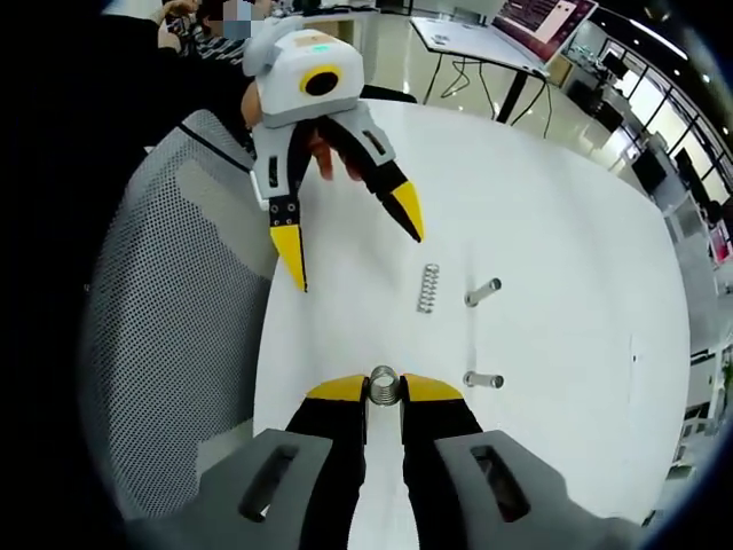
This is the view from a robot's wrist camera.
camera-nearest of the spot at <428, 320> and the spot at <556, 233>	spot at <428, 320>
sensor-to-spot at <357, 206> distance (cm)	29.1
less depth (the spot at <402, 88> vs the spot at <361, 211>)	spot at <361, 211>
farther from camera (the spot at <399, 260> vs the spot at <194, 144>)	spot at <399, 260>
